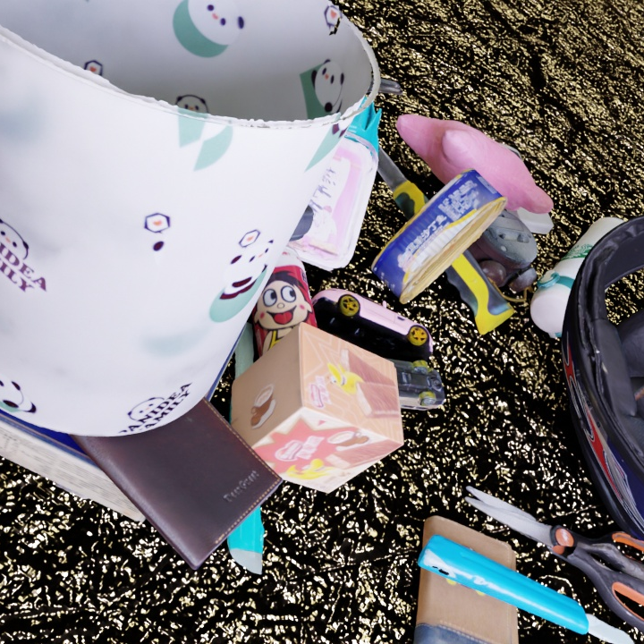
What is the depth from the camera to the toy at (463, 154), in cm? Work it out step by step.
Edges: (401, 137), (549, 197)
Physical span across the line of sight ≈ 18.9 cm
Apparent span = √((549 − 401)² + (197 − 137)²) = 160 px
Focal length ≈ 820 px
Distance = focal length × physical span / apparent span = 820 × 18.9 / 160 = 96.9 cm
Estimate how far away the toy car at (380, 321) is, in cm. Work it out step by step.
Edges: (312, 299), (431, 354)
Physical span across the line of sight ≈ 12.1 cm
Apparent span = √((431 − 312)² + (354 − 299)²) = 131 px
Distance = focal length × physical span / apparent span = 820 × 12.1 / 131 = 75.7 cm
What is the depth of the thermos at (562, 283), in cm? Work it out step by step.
Edges: (604, 217), (542, 330)
Physical span across the line of sight ≈ 15.4 cm
Apparent span = √((604 − 542)² + (330 − 217)²) = 129 px
Distance = focal length × physical span / apparent span = 820 × 15.4 / 129 = 97.9 cm
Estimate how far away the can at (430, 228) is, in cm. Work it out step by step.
Edges: (386, 285), (491, 185)
Physical span across the line of sight ≈ 14.6 cm
Apparent span = √((491 − 386)² + (285 − 185)²) = 145 px
Distance = focal length × physical span / apparent span = 820 × 14.6 / 145 = 82.6 cm
